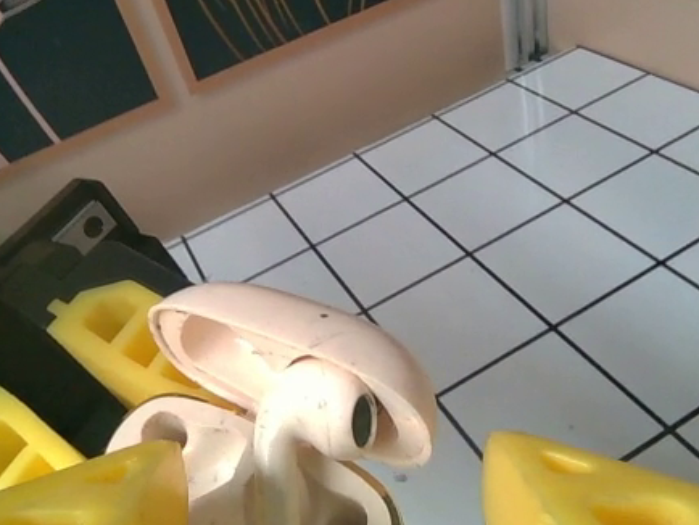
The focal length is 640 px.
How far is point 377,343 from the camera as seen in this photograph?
0.092 metres

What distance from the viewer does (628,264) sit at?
487 mm

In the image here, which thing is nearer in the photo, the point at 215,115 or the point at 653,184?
the point at 653,184

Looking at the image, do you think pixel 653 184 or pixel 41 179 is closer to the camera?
pixel 653 184

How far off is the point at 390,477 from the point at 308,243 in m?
0.246

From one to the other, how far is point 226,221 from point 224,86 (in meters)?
0.144

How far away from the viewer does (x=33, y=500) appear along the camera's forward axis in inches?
2.81

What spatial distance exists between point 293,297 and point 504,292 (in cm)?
41.1

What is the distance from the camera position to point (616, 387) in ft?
1.362

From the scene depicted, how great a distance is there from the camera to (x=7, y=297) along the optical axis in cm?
14.0

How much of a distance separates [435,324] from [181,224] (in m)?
0.308

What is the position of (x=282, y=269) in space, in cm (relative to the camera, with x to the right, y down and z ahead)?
(-6.0, 0.6, 56.7)

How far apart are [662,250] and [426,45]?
14.95 inches

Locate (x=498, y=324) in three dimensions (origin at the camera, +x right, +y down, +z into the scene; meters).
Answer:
(0.108, 0.045, 0.472)

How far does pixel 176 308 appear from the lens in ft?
0.343

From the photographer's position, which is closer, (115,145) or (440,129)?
(115,145)

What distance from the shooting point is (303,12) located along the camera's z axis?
25.65 inches

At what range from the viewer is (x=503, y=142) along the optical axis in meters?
0.633

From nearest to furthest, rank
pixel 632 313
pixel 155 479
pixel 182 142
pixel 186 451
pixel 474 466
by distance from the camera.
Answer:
pixel 155 479 < pixel 186 451 < pixel 474 466 < pixel 632 313 < pixel 182 142

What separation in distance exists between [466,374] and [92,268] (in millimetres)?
344

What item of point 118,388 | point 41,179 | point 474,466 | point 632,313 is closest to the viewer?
point 118,388

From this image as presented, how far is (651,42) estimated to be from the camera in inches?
25.52

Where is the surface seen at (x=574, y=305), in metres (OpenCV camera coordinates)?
(0.162, 0.030, 0.470)
